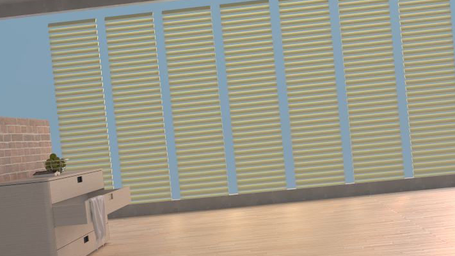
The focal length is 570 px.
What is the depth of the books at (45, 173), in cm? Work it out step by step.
Opposite edges: (32, 174), (60, 173)
Physical size: about 19.3 cm
Size in pixels = sqrt((60 - 32)^2 + (174 - 173)^2) = 28 px
Depth = focal length * physical size / size in pixels = 570 * 19.3 / 28 = 392.9 cm
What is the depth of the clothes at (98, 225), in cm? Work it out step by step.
Opposite edges: (95, 196), (102, 245)
Physical size: about 32.6 cm
Size in pixels = sqrt((102 - 95)^2 + (245 - 196)^2) = 49 px
Depth = focal length * physical size / size in pixels = 570 * 32.6 / 49 = 379.2 cm
